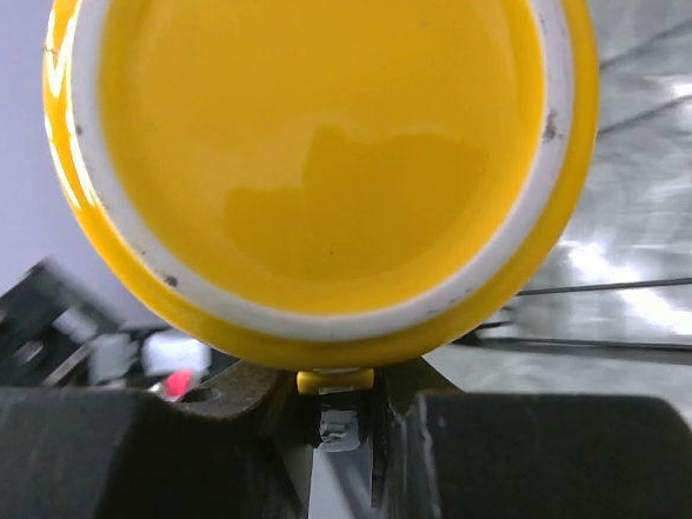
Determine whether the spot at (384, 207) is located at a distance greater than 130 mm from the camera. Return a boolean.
False
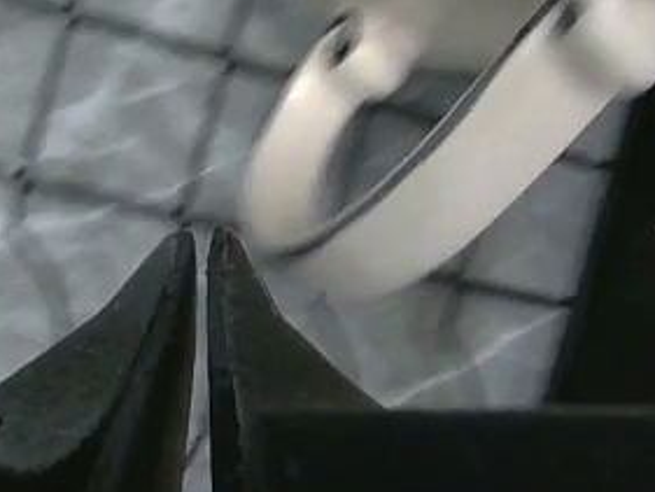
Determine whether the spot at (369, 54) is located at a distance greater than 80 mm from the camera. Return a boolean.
True
